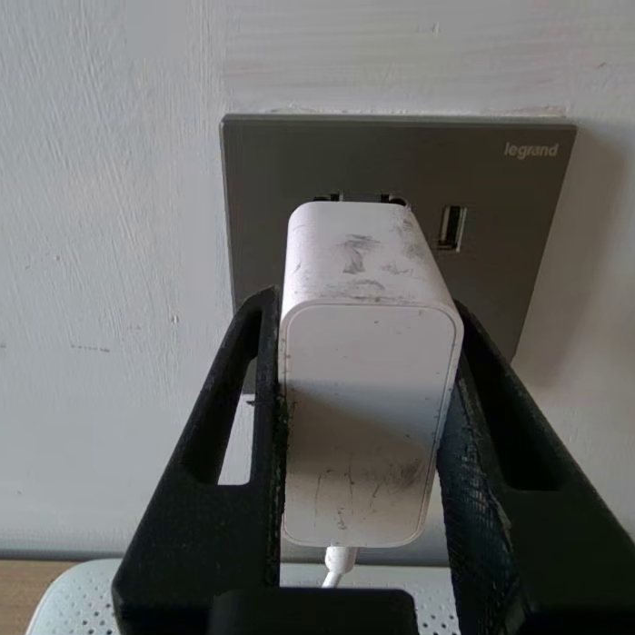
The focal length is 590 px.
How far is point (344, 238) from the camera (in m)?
0.107
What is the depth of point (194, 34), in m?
0.146
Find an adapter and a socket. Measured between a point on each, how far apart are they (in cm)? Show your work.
Adapter: pixel (368, 381), depth ~ 9.5 cm
Socket: pixel (501, 236), depth ~ 16.1 cm
Offset in the image plane ~ 5.6 cm
Depth offset = 16.1 - 9.5 = 6.6 cm
Distance = sqrt(offset in the image plane**2 + depth offset**2) = sqrt(5.6**2 + 6.6**2) = 8.7 cm
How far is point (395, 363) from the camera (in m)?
0.093
